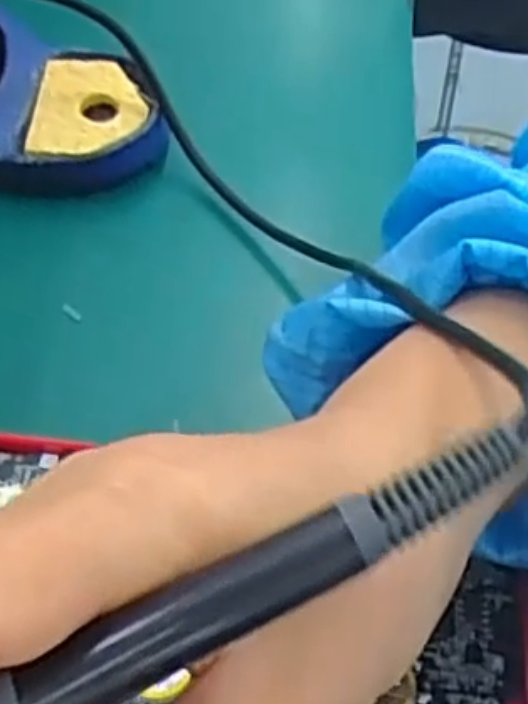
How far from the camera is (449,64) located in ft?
3.47

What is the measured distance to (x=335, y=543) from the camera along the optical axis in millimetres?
166

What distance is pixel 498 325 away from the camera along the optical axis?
0.26m

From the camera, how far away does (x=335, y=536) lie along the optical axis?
166 millimetres

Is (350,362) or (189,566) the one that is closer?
(189,566)

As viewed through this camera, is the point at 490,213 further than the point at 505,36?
No

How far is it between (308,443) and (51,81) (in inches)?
11.53

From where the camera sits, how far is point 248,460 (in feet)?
0.61

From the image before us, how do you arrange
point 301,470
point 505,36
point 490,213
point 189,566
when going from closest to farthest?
point 189,566, point 301,470, point 490,213, point 505,36

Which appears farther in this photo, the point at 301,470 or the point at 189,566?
the point at 301,470

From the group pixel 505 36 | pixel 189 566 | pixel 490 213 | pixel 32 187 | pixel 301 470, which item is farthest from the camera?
pixel 505 36

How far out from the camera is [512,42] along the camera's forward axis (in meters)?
1.01

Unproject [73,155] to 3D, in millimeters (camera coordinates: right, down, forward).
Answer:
(-80, -82, 412)

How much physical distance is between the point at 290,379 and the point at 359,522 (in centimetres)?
13.6

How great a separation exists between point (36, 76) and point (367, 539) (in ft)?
1.14

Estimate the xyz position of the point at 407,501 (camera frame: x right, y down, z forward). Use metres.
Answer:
(0.024, 0.025, 0.166)

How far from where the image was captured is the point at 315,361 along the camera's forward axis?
293 millimetres

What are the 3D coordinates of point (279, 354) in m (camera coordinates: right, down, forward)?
(0.005, 0.001, 0.303)

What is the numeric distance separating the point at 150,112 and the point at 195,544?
0.29 m

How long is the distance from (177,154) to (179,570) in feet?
0.94

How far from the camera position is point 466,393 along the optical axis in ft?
0.73

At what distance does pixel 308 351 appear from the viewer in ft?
0.96
